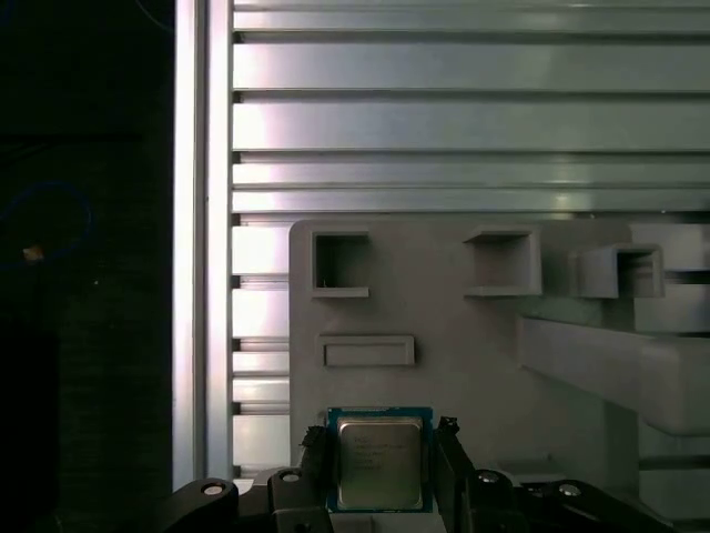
- the cpu @ 379,464-the point at 194,99 closer to camera: the cpu @ 379,464
- closest between the point at 40,184 and the point at 449,223: the point at 449,223
- measured depth of the point at 39,318: 111.6 cm
- the point at 450,122 depth value: 28.6 cm
- distance from camera to the point at 73,292: 112.1 cm
- the point at 170,453 camera depth: 111.5 cm
